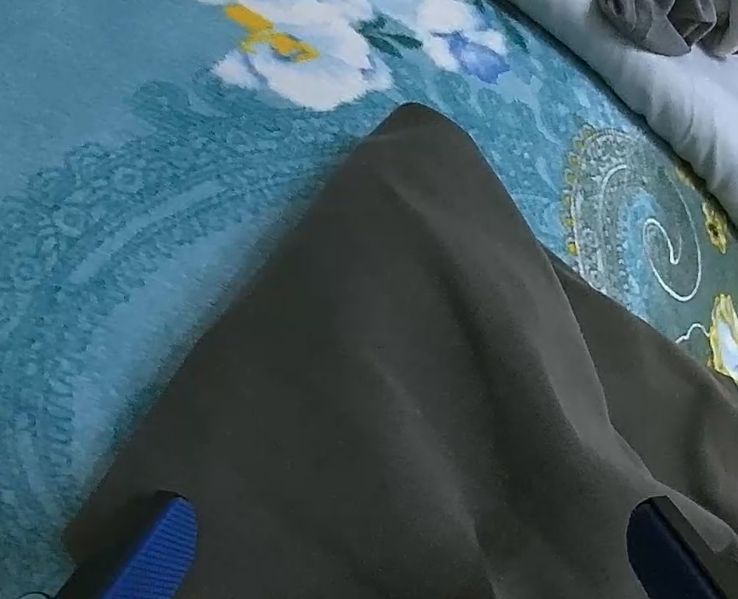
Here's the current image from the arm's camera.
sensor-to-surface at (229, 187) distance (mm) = 181
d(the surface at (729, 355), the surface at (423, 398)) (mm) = 310
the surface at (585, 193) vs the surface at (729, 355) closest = surface at (585, 193)
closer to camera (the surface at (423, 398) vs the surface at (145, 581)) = surface at (145, 581)
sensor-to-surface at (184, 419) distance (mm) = 141
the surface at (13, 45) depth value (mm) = 150
